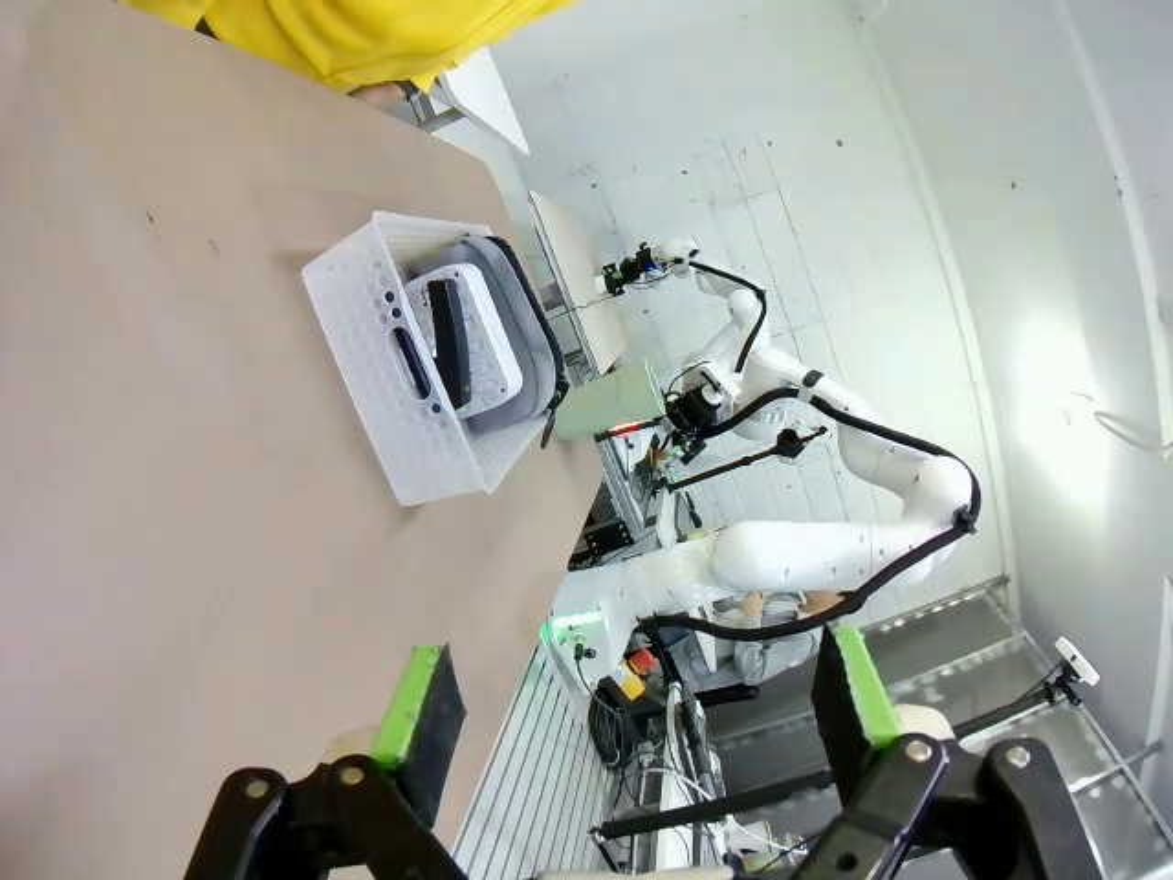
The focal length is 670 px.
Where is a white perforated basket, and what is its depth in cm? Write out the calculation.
Location: (433, 459)
Opposite edges: (383, 212), (465, 492)
Size in pixels = √((465 - 383)² + (492 - 212)²) = 292 px
Actual size ≈ 20.8 cm
Distance = focal length · actual size / size in pixels = 670 · 20.8 / 292 = 47.7 cm
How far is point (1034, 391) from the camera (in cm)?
272.2
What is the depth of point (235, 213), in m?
0.379
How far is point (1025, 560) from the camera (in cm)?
341.8
